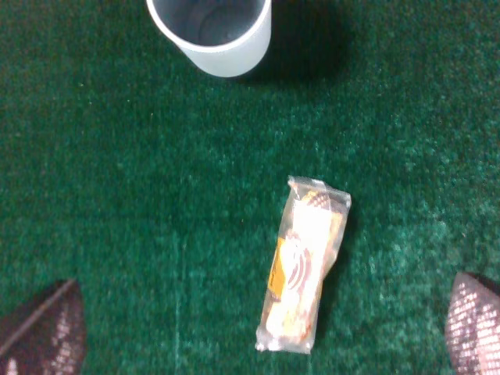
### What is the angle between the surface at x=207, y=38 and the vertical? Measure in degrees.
89 degrees

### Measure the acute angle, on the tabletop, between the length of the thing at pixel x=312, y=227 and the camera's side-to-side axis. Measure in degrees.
78 degrees

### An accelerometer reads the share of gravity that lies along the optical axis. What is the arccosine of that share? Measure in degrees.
4 degrees

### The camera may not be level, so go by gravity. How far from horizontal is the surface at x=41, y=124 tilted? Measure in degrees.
0 degrees

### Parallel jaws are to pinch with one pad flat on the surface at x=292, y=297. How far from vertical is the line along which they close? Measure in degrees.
2 degrees

